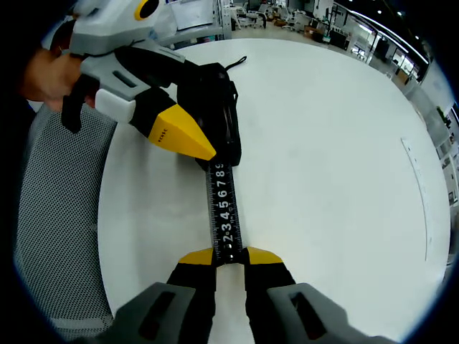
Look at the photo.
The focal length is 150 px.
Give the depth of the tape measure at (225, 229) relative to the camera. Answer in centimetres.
11.7

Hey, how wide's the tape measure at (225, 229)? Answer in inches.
0.9

